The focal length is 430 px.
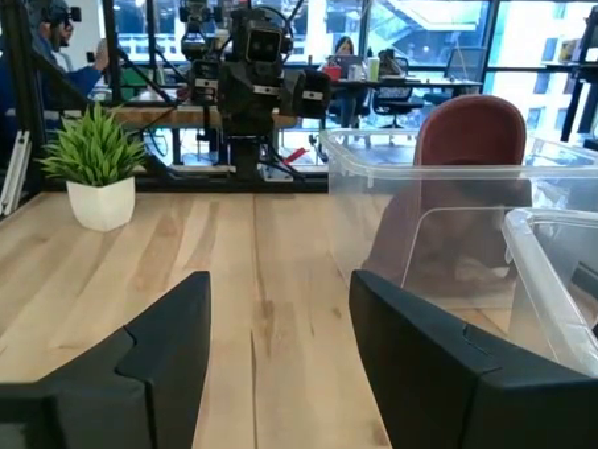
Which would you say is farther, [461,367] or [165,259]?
[165,259]

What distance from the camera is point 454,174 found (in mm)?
367

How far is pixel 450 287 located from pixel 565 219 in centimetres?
18.8

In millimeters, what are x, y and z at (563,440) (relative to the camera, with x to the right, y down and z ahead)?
(27, 23, 48)

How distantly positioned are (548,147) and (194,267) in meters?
0.412

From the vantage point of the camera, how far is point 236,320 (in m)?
0.404

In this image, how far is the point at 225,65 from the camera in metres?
0.518

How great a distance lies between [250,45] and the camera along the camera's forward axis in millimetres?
561

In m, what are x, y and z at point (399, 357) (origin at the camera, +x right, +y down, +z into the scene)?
(0.018, 0.025, 0.082)

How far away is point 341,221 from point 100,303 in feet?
0.879

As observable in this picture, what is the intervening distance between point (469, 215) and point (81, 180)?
0.460 m

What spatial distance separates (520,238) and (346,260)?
267 mm

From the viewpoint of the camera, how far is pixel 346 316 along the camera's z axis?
0.423 meters

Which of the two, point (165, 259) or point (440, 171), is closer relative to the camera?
point (440, 171)

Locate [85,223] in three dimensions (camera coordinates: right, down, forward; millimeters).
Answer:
(-299, -1, 570)

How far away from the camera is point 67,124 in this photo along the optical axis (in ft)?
1.712

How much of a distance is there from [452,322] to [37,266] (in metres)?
0.509

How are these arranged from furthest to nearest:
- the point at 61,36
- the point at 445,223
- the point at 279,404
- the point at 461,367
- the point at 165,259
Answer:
the point at 61,36 → the point at 165,259 → the point at 445,223 → the point at 279,404 → the point at 461,367

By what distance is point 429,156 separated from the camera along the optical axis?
0.397 meters

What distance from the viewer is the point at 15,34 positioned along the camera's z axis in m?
0.608

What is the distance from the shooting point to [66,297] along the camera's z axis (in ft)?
1.351

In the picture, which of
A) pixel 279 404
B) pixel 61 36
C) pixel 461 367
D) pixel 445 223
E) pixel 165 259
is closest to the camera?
pixel 461 367
